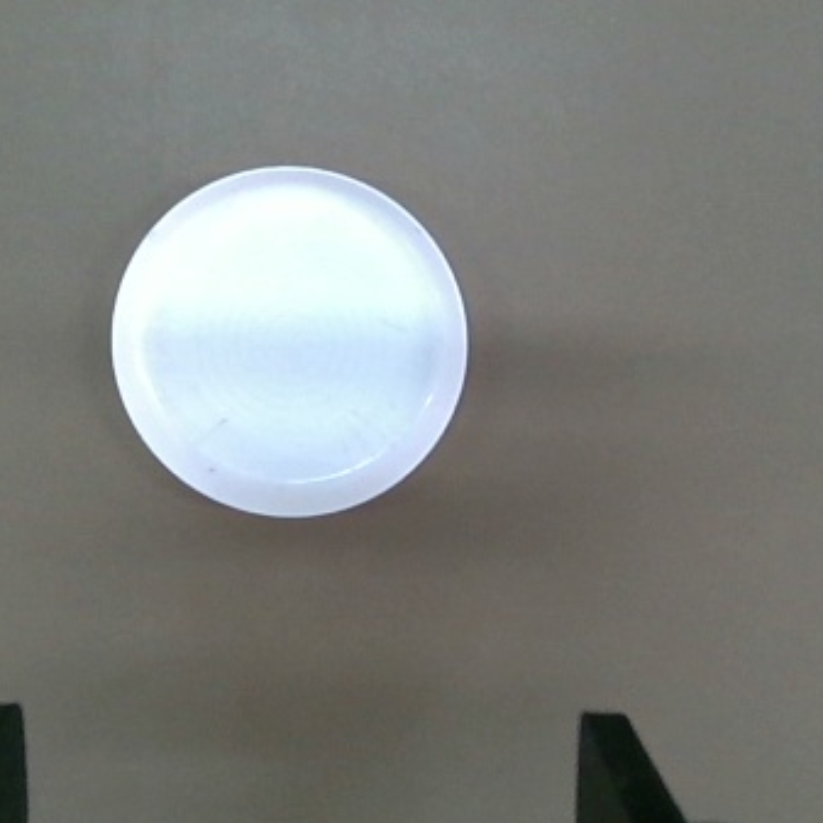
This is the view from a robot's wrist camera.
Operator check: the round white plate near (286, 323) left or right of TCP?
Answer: left
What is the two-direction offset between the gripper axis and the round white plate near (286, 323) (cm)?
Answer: left by 3.1 cm; up by 5.5 cm
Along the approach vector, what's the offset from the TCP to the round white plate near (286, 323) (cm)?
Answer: 34.7 cm
